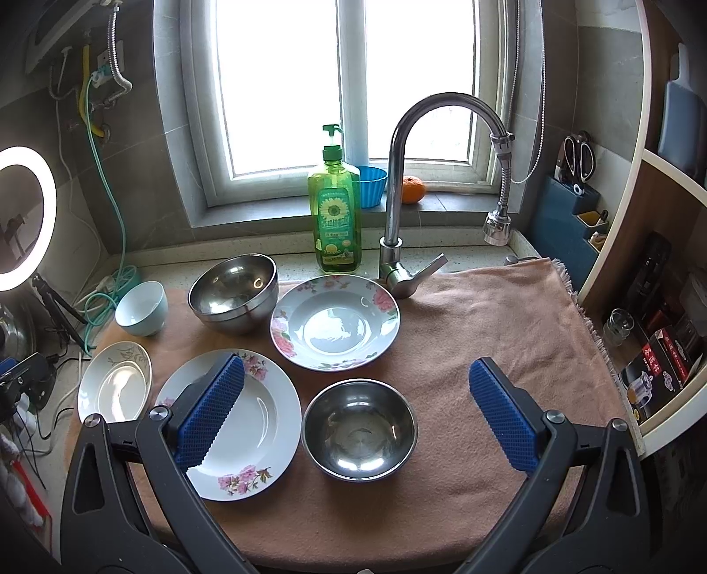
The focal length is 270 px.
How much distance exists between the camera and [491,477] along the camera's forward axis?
218mm

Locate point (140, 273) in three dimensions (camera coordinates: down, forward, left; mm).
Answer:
(-17, 568, 578)

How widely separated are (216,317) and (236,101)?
518 mm

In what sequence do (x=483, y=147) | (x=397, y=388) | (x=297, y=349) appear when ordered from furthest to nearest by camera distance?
(x=483, y=147)
(x=297, y=349)
(x=397, y=388)

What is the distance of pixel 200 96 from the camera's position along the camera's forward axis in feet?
1.482

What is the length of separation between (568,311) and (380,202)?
1.482 ft

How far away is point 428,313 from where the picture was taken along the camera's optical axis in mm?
405

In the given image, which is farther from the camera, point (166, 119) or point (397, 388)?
point (166, 119)

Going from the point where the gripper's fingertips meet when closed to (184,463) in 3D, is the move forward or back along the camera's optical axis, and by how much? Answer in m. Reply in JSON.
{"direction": "back", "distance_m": 0.072}

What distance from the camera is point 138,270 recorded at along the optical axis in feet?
1.892

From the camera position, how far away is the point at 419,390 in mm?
312

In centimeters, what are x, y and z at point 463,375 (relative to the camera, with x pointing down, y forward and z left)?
(12.6, 32.2, -14.2)

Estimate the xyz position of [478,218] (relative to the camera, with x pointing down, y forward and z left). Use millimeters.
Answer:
(-142, 579, -288)

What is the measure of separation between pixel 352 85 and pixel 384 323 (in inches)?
19.63

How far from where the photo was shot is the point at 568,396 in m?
0.271

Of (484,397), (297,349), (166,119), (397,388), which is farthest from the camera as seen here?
(166,119)

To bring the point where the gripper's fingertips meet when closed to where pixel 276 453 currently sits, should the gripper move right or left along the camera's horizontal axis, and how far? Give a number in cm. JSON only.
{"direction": "left", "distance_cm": 8.3}

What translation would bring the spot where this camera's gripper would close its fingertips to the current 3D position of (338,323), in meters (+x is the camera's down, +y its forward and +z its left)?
(0.028, 0.266, 0.026)

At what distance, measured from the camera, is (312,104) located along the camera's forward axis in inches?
21.01

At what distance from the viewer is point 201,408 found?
74mm

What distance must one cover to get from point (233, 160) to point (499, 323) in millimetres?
685

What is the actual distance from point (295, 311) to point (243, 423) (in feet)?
0.598

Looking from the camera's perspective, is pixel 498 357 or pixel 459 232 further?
pixel 459 232

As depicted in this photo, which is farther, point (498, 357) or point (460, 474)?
point (498, 357)

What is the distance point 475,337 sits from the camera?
367mm

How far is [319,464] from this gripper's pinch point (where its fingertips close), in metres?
0.152

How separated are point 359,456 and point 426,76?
74.8 centimetres
